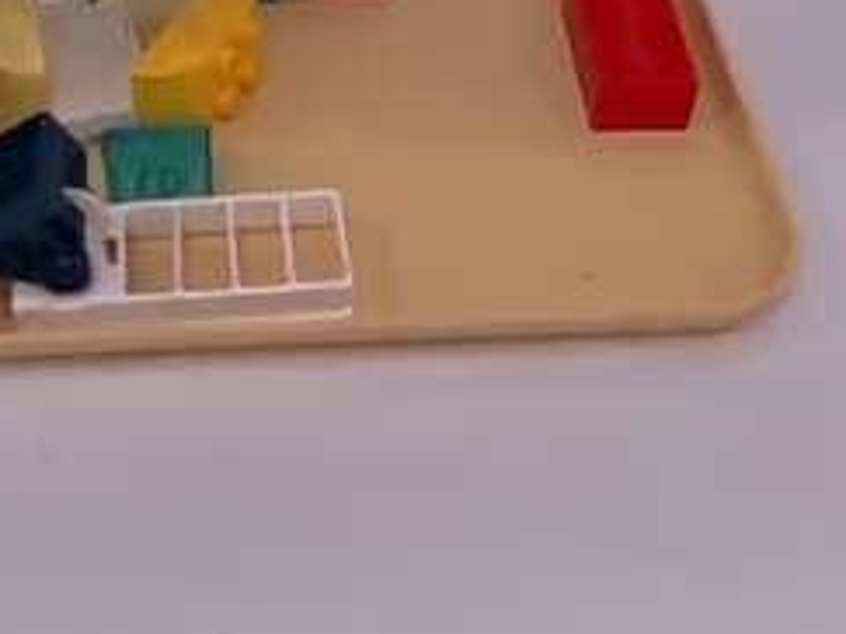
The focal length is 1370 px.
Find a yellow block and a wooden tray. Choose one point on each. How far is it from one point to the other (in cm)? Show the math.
Yellow block: at (196, 74), depth ~ 42.6 cm
Wooden tray: at (429, 102), depth ~ 45.5 cm
Gap in the image plane ~ 7.7 cm
Depth gap = 45.5 - 42.6 = 2.9 cm
Distance = sqrt(gap in the image plane**2 + depth gap**2) = sqrt(7.7**2 + 2.9**2) = 8.2 cm
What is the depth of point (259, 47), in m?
0.455
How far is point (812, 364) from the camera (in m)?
0.384
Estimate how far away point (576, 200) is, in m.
0.423
